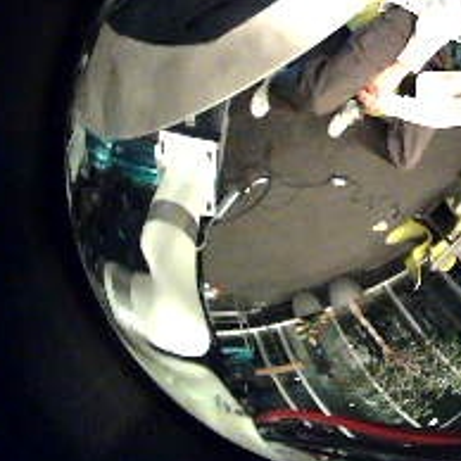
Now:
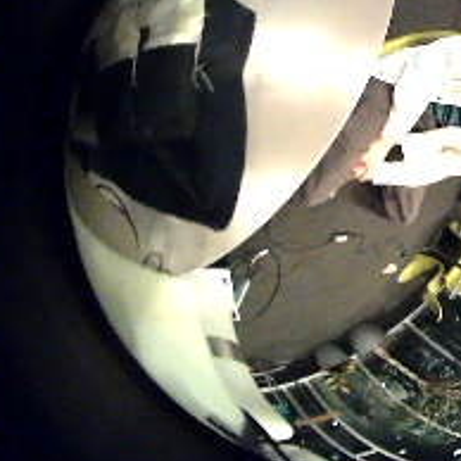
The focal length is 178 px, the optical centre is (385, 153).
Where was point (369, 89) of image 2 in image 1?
[392, 13]
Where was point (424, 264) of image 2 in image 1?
[413, 230]
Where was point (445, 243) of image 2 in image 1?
[439, 215]
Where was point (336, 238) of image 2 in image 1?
[334, 181]
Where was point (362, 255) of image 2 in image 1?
[356, 204]
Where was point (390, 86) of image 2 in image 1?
[414, 16]
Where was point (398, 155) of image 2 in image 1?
[410, 90]
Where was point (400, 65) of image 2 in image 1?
[427, 0]
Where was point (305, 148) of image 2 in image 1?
[325, 15]
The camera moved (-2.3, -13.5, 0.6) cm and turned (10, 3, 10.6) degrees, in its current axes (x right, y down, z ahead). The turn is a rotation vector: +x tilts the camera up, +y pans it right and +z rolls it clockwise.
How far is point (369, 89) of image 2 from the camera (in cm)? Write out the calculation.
In image 1: (392, 13)
Lens distortion: too large to triangulate
Depth: about 48.5 cm
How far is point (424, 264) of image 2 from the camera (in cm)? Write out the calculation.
In image 1: (413, 230)
Lens distortion: too large to triangulate
Depth: about 221.1 cm
